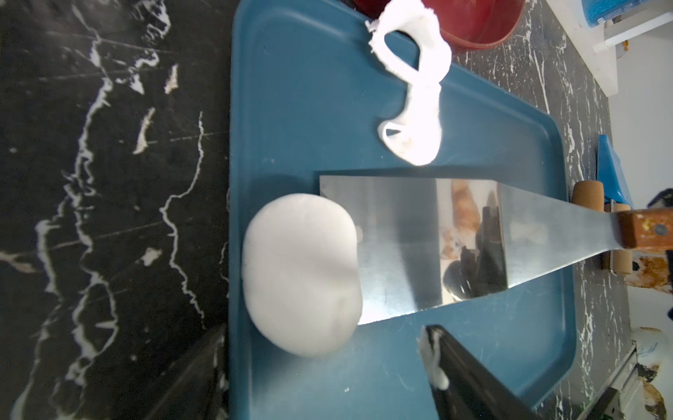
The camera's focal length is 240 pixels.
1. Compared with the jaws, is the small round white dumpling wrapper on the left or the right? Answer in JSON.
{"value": "left"}
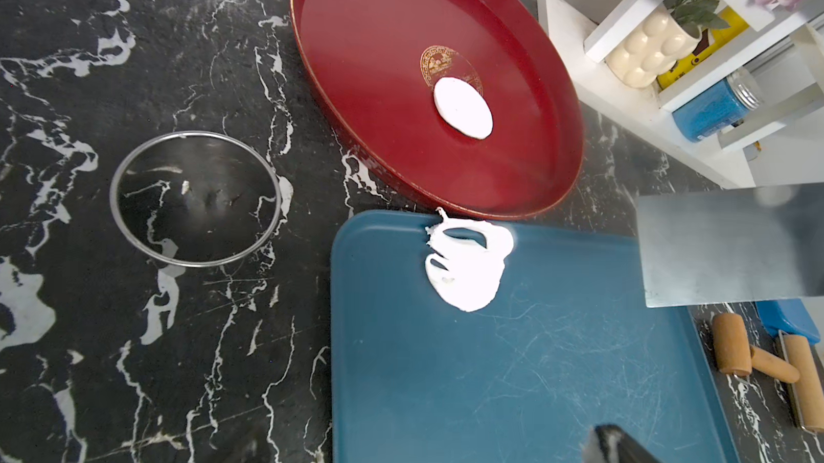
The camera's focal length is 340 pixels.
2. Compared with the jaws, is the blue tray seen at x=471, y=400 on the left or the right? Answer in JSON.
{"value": "right"}
